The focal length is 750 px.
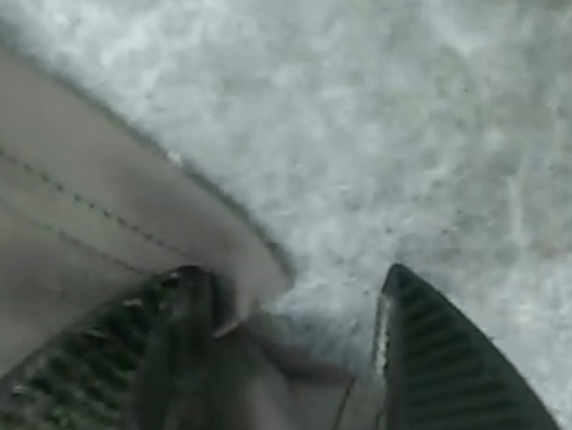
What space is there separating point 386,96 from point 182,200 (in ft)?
0.120

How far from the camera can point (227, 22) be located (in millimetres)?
108

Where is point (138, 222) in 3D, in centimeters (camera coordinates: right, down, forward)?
(-2.5, 0.1, 12.4)

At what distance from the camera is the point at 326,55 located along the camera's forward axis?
0.366 feet

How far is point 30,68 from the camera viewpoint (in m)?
0.110

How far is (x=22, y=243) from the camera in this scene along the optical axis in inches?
4.93

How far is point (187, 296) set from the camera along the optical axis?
0.399 feet

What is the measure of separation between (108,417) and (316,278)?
0.167 ft

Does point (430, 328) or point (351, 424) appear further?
point (351, 424)

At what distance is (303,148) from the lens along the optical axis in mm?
120

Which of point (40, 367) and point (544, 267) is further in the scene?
point (544, 267)

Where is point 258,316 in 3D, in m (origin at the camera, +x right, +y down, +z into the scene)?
(-0.005, 0.018, 0.137)

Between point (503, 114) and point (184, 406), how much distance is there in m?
0.070

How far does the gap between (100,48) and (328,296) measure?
60 mm

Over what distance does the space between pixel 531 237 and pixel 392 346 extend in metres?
0.036

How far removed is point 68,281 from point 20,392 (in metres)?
0.035

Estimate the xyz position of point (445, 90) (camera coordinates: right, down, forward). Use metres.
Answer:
(0.024, -0.019, 0.115)

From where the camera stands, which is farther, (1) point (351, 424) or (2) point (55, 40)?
(1) point (351, 424)

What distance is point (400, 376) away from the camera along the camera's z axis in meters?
0.103

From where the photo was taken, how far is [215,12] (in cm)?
10.8

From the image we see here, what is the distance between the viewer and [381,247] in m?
0.131
